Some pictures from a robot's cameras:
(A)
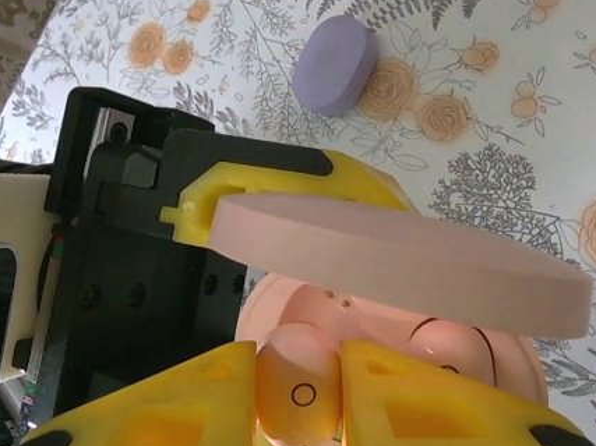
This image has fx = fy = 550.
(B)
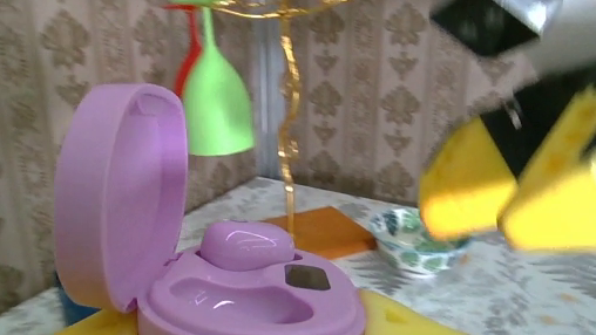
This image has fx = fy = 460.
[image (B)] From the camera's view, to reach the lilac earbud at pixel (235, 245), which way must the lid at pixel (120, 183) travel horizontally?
right
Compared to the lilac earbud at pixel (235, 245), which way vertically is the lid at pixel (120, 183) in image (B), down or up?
up
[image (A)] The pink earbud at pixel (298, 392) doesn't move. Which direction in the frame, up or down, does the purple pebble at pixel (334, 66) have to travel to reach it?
down
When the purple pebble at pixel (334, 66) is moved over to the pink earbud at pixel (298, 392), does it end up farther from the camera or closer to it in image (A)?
closer
